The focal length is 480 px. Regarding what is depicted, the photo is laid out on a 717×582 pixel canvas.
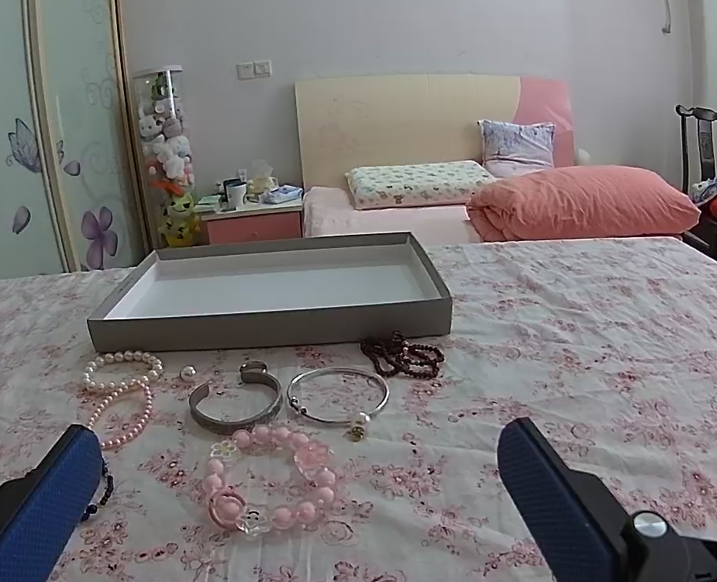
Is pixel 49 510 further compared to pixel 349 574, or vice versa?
pixel 349 574

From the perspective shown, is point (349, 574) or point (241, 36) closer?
point (349, 574)

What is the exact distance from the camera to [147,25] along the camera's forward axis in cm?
202.8

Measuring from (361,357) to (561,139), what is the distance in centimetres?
244.3

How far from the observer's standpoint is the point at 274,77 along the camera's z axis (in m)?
2.230

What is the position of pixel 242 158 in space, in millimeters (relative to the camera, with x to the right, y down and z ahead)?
(-593, -690, 2362)

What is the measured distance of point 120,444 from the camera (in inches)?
11.07

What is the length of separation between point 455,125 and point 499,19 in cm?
67.9

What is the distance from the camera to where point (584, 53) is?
231.0 cm

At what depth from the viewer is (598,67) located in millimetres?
2346

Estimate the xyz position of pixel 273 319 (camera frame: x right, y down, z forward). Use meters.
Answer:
(-0.070, 0.024, 0.390)

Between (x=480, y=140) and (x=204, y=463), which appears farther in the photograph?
(x=480, y=140)

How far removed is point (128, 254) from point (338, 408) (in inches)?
85.77

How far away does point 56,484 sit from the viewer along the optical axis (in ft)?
0.255

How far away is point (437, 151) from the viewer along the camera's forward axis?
236.8 cm

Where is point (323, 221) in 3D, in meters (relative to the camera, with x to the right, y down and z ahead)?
(-0.137, -0.278, 1.892)

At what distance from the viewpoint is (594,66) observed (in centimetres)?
234.2

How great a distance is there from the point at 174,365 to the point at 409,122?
2.177m

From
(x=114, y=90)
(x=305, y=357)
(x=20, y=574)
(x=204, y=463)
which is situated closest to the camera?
(x=20, y=574)

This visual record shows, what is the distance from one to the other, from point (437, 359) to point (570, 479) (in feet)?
0.937

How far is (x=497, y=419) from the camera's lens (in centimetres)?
30.3

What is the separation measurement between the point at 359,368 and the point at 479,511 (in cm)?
16.5

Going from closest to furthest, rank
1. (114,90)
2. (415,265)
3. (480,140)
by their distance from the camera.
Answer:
(415,265), (114,90), (480,140)
